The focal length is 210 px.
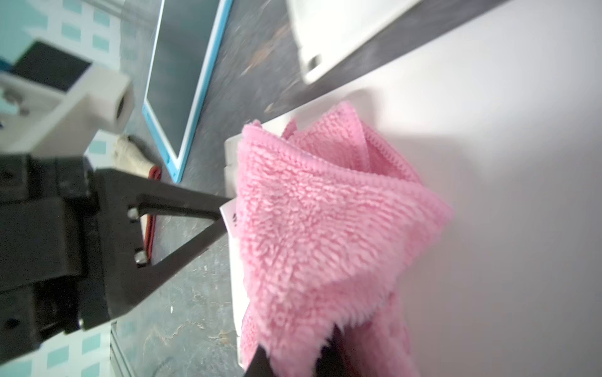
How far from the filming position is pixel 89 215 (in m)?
0.10

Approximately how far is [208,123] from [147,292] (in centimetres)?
14.7

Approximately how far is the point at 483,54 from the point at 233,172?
15.8cm

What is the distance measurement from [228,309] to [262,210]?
136 mm

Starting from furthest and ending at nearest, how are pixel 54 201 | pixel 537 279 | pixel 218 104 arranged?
pixel 218 104
pixel 54 201
pixel 537 279

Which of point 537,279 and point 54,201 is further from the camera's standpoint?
point 54,201

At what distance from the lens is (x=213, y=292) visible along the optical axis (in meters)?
0.19

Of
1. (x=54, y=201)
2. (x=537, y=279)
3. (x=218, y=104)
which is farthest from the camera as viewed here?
(x=218, y=104)

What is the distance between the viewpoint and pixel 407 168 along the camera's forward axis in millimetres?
81

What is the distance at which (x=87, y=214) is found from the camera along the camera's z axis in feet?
0.32

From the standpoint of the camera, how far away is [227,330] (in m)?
0.18

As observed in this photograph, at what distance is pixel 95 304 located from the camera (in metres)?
0.09

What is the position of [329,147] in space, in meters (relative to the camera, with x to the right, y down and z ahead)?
(0.014, -0.015, 0.092)

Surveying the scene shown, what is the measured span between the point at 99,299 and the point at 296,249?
0.291 ft

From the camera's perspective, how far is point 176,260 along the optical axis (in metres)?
0.11

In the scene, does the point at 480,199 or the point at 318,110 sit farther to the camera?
the point at 318,110

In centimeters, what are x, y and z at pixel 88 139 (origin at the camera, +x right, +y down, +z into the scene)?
(-12.8, -2.6, 12.9)

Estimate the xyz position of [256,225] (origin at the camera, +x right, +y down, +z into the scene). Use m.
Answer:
(-0.015, 0.014, 0.078)

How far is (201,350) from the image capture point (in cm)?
20.6

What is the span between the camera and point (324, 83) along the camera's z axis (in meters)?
0.11

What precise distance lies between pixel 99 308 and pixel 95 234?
0.03 metres

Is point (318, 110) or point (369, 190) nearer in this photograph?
point (369, 190)

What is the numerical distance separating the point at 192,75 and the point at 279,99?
0.461 feet
